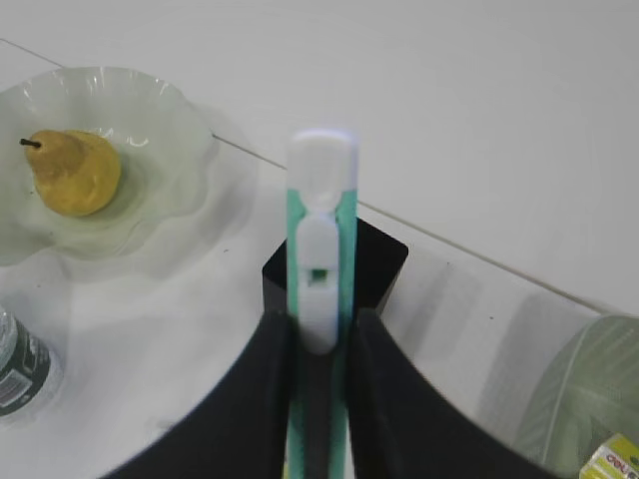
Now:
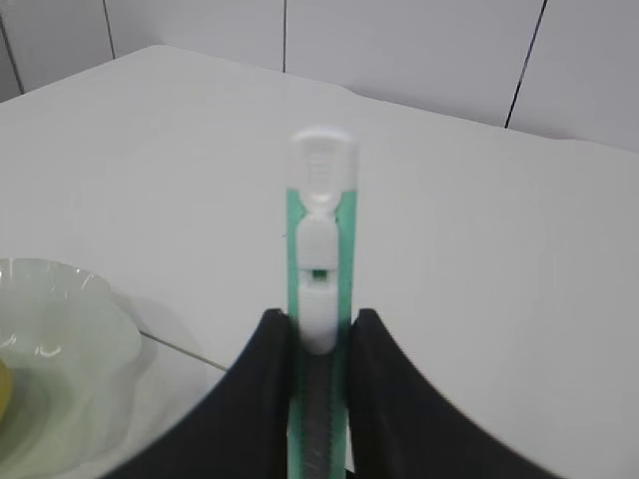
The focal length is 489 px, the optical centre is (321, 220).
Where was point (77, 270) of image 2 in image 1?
[156, 80]
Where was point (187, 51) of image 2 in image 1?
out of view
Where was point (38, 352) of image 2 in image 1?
[128, 143]
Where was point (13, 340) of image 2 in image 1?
[111, 132]
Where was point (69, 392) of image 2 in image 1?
[160, 172]
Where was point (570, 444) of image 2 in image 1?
[524, 228]
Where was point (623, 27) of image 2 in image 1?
out of view
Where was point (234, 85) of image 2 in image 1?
out of view
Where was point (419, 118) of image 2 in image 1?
out of view
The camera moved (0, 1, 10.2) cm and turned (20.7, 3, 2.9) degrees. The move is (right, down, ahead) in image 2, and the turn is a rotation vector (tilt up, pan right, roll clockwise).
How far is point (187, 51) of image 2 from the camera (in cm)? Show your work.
Match in image 1: out of view, so can't triangulate
Estimated depth ≈ 101.7 cm
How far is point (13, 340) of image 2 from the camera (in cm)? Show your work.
Match in image 1: (111, 132)
Lens distortion: small
With the camera's turn undone = (111, 132) rotated by (-20.7, -3, -2.9) degrees = (79, 322)
Parallax in x = 79 − 13 = 66 px
Pixels from centre = 79 − 321 = -242 px
Depth = (focal length × move right − pixels from centre × move ahead) ÷ parallax = (489 × 0 − (-242) × 10.2) ÷ 66 = (0 − (-2468.4)) ÷ 66 = 2468.4 ÷ 66 = 37.4 cm
